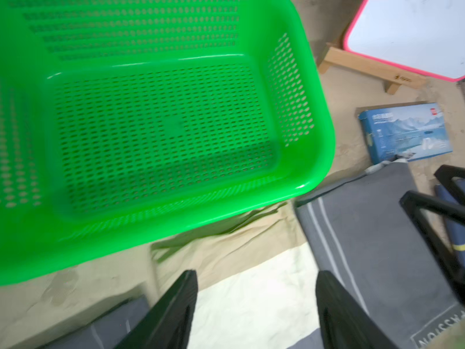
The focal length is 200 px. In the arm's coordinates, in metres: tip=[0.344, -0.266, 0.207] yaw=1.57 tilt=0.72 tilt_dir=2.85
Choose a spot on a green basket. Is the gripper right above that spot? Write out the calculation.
Green basket: pixel (160, 122)
Where the gripper would land: (227, 238)
Offset right in the picture: about -0.098 m
Offset up in the picture: about 0.148 m
Picture right, in the arm's axes = (cos(yaw), sin(yaw)) = (cos(1.57), sin(1.57)) = (0.001, 1.000)
Picture up, in the arm's axes = (-sin(yaw), cos(yaw)) = (-1.000, 0.001)
Move = offset right * picture right + offset up * picture up = -0.098 * (0.001, 1.000) + 0.148 * (-1.000, 0.001) = (-0.148, -0.098) m
Goal = tip + move = (0.344, -0.266) + (-0.148, -0.098) = (0.196, -0.364) m
Length of the move = sqrt((-0.148)^2 + (-0.098)^2) = 0.178 m
Lined up (within 0.02 m)? 0.178 >= 0.02, so no
